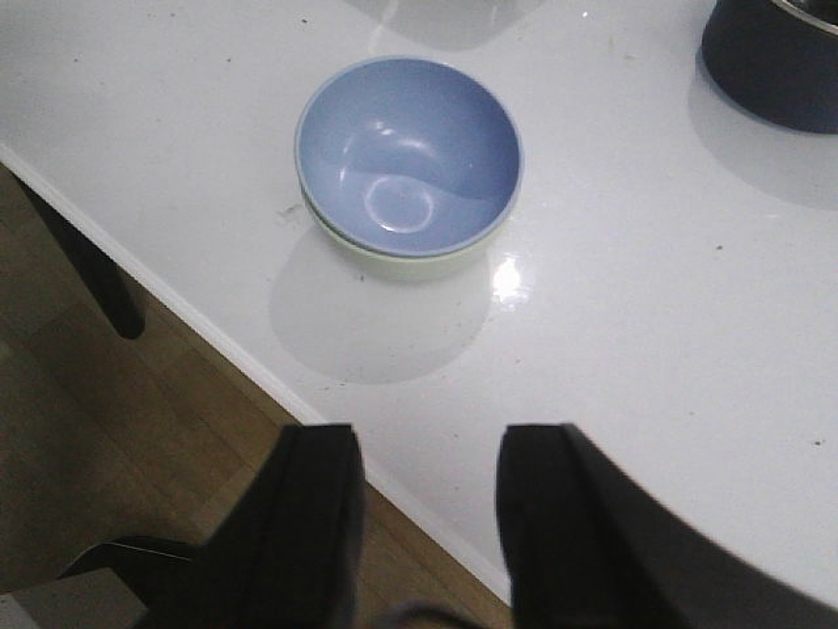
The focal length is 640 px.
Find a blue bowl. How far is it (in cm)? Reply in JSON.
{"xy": [409, 151], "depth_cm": 43.5}
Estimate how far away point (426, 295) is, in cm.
41.5
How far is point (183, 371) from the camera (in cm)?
118.5
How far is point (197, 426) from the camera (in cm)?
113.4
